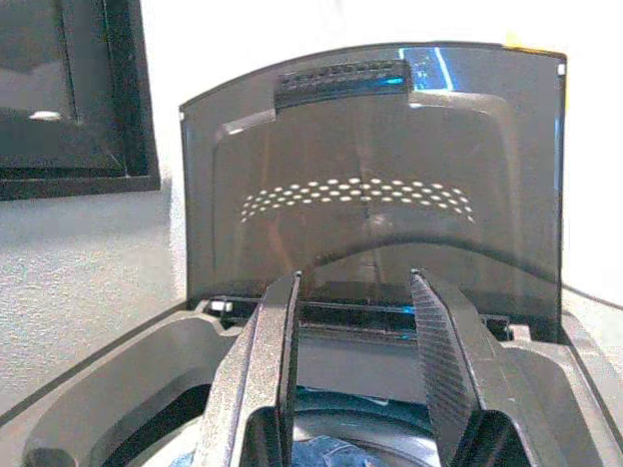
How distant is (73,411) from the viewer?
1.147ft

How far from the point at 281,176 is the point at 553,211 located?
27.4cm

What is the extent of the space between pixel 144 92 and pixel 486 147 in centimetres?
51.3

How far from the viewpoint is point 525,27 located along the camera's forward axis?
0.493m

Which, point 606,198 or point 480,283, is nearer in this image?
point 480,283

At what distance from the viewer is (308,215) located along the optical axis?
1.486ft

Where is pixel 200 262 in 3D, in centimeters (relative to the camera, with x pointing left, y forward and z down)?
(13.9, 50.6, 3.7)

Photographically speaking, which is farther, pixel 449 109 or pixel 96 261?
pixel 96 261

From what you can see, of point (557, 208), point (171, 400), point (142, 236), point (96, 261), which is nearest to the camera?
point (557, 208)

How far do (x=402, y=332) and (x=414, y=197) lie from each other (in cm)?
13.7

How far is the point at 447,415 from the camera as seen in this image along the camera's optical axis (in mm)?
79

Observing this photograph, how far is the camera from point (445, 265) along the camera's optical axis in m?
0.406

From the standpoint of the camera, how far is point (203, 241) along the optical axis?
50.2 cm

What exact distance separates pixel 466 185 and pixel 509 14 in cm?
26.9

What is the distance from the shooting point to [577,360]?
32.6 cm

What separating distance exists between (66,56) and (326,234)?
44.3 cm

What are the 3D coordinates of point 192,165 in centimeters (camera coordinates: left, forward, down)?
(14.6, 49.6, -8.4)

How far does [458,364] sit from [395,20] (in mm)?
567

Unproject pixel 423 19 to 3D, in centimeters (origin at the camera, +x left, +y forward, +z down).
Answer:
(-14.9, 52.8, -28.3)

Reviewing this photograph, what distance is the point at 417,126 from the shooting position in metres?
0.393

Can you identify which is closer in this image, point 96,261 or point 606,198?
point 606,198

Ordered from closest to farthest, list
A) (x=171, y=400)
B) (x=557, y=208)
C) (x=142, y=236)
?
(x=557, y=208)
(x=171, y=400)
(x=142, y=236)

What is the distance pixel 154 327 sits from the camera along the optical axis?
0.455m
